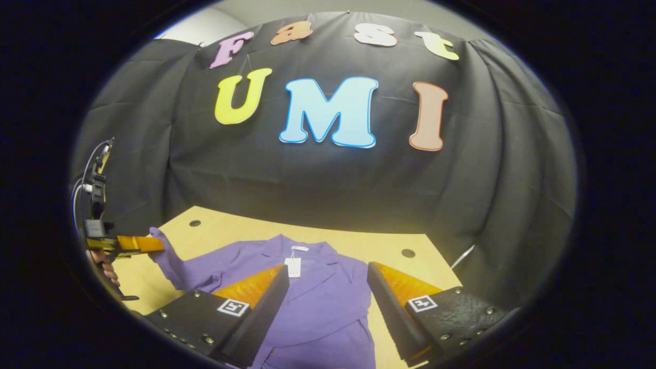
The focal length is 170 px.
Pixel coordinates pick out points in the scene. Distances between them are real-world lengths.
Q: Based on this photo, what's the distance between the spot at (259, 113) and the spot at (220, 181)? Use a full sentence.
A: Measured in 3D, the distance from the spot at (259, 113) to the spot at (220, 181) is 38.4 cm.
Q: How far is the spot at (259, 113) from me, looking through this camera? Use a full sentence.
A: The photo places the spot at (259, 113) at a depth of 58.3 cm.
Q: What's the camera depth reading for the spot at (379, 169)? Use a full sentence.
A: Along the camera's viewing axis, the spot at (379, 169) is 58.7 cm out.
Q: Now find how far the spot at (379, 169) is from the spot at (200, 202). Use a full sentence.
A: The segment joining the spot at (200, 202) and the spot at (379, 169) has a length of 89.0 cm.
